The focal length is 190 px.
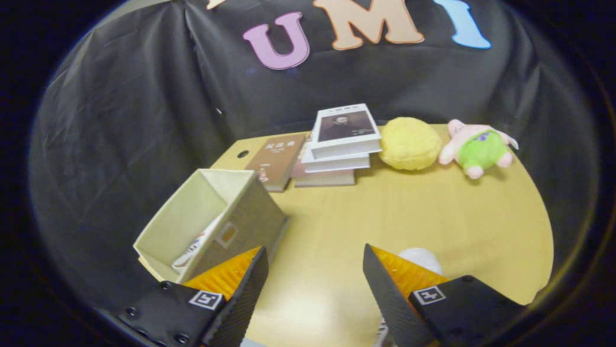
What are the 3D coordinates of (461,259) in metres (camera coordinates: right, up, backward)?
(0.262, -0.169, -0.223)

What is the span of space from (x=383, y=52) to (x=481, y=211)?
26.73 inches

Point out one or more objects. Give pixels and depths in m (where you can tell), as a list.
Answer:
- wooden table [407,216]: 0.346 m
- storage box [212,219]
- yellow plush [410,143]: 0.397 m

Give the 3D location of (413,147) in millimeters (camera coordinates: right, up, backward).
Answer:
(240, 70, -392)

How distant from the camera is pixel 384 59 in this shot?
1.877 feet

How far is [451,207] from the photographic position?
0.315 meters

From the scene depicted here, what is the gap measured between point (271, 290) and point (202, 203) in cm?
28.0

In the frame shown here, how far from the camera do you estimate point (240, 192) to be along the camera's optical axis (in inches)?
11.40

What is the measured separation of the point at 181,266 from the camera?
31.3 centimetres

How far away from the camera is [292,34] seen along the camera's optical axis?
614 mm

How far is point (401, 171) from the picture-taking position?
0.456 m

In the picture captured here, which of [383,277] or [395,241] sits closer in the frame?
[383,277]

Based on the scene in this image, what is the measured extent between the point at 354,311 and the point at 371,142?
0.394 metres

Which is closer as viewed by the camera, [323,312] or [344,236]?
[323,312]

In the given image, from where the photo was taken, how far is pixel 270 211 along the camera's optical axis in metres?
0.369

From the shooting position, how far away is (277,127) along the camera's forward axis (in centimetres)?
99.7

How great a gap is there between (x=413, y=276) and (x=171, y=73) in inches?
47.22

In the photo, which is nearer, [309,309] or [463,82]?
[309,309]
